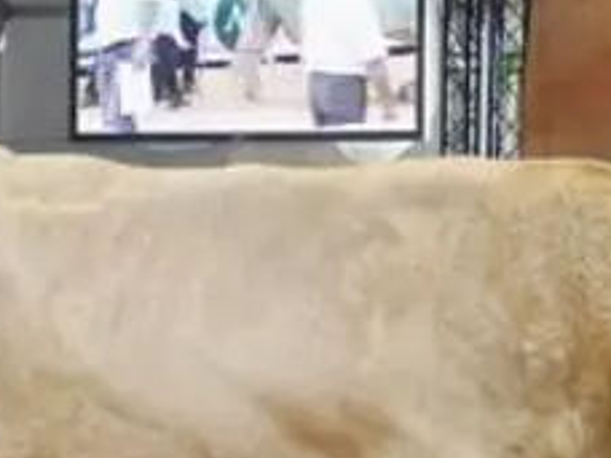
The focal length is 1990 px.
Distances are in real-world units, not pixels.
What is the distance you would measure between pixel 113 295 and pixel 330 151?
9.54 m

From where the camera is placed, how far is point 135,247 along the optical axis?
5028 mm

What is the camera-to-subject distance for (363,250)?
16.0 feet

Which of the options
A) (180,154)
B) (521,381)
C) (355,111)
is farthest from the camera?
(180,154)

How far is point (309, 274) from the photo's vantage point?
16.0 feet

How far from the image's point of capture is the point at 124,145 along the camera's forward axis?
12.2 metres

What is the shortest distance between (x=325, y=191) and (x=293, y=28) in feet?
19.7

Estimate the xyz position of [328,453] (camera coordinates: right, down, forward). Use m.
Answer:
(0.06, 0.54, 4.83)

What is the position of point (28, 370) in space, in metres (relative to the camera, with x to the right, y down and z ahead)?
(-0.68, 0.35, 5.01)

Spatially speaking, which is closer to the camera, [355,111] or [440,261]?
[440,261]

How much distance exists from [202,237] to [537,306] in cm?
86

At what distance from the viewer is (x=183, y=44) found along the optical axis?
11.2 meters

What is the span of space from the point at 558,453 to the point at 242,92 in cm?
651

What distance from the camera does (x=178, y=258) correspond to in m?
4.98

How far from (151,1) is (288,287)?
6.63m

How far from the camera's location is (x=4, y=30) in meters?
16.1

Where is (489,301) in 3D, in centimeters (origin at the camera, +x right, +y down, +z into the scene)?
(44, 17, 477)

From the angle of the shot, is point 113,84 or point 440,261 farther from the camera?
point 113,84

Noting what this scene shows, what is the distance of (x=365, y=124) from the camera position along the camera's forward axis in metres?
10.8

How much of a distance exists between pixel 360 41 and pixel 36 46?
19.0ft

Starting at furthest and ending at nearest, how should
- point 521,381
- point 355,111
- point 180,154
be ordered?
point 180,154
point 355,111
point 521,381

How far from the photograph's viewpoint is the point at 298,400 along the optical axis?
4789mm

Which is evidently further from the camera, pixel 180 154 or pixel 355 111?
pixel 180 154
